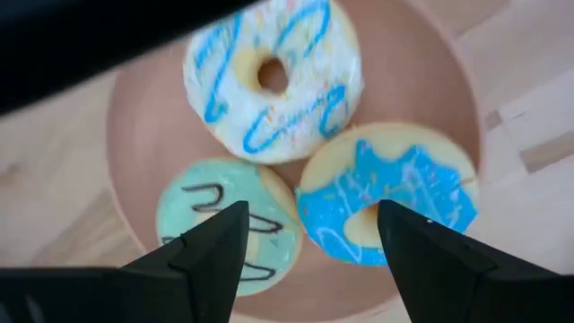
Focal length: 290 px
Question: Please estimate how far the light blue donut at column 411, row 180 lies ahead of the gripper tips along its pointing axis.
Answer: ~12 mm

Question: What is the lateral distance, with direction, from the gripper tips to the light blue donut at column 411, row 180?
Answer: Right: 39 mm

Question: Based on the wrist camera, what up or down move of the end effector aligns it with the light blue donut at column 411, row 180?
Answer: Up: 9 mm

